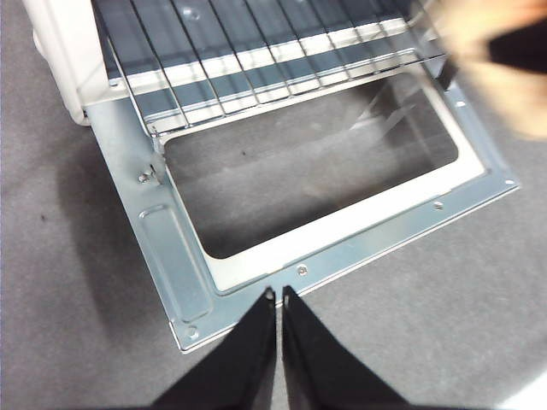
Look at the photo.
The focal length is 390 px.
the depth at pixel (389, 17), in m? 0.336 metres
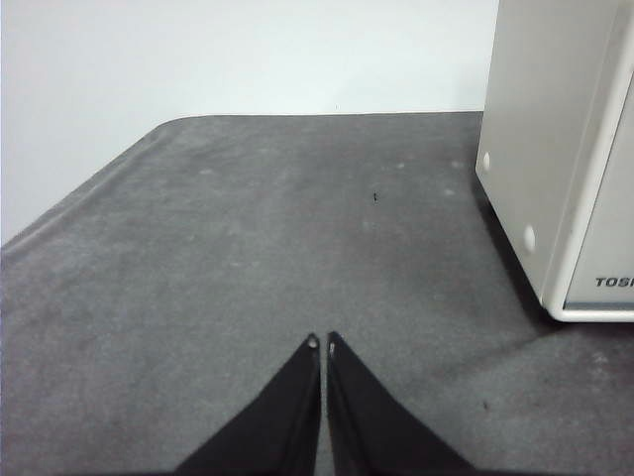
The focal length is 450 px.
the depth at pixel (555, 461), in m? 0.223 metres
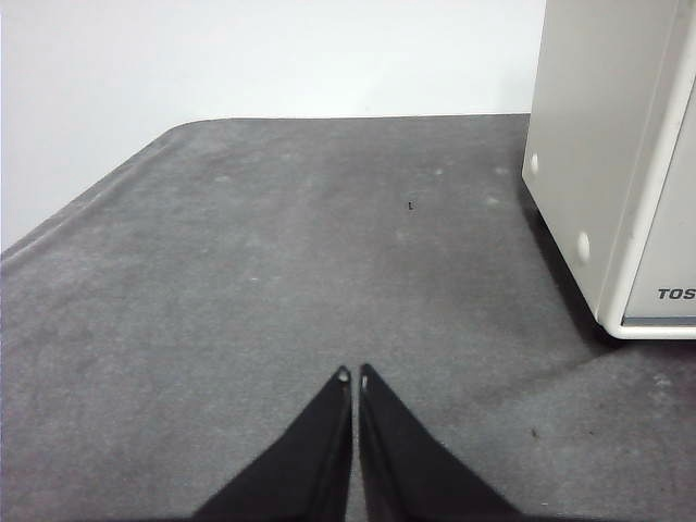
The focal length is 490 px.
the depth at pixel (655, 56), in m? 0.203 metres
